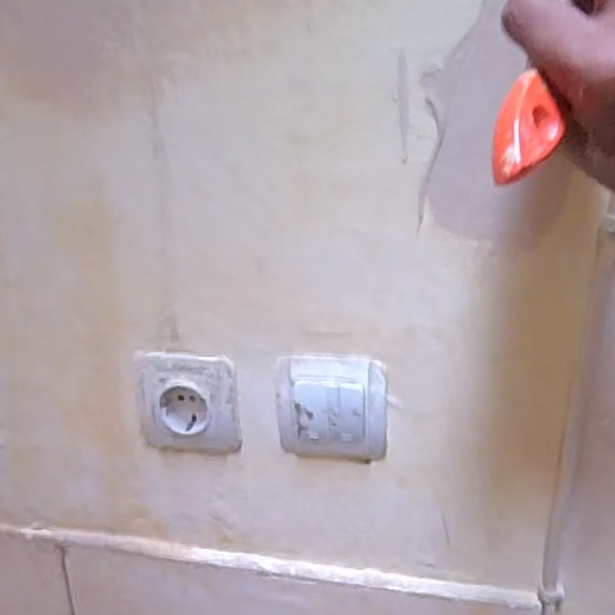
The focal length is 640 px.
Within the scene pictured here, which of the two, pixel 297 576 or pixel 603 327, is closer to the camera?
pixel 603 327

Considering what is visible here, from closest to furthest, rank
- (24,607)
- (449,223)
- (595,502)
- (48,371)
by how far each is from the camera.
1. (449,223)
2. (595,502)
3. (48,371)
4. (24,607)

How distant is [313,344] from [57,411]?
0.23 m

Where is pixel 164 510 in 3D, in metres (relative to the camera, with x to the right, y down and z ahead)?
(-0.120, 0.170, 0.536)

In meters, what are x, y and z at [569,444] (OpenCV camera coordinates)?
(0.179, 0.094, 0.436)

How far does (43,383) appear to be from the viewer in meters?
0.52

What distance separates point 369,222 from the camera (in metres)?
0.41

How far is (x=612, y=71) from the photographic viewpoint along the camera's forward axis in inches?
8.85

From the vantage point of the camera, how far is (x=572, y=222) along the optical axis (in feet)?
1.27

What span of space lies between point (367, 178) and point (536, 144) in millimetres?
179

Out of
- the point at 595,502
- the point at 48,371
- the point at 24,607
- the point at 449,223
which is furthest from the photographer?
the point at 24,607

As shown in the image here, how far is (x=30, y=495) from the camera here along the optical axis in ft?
1.81

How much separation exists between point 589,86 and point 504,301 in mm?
200

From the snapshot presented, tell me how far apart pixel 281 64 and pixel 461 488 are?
1.049ft

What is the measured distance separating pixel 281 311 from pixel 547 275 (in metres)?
0.18

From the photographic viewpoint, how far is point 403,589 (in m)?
0.50

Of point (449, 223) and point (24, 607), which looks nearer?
point (449, 223)

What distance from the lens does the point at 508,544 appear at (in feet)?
1.56

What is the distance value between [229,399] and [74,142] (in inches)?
8.33

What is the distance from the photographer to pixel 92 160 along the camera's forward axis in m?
0.44

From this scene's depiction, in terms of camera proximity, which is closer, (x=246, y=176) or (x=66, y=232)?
(x=246, y=176)

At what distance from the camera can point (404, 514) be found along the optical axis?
1.611 feet

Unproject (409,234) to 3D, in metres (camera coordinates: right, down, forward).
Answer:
(0.066, -0.047, 0.413)
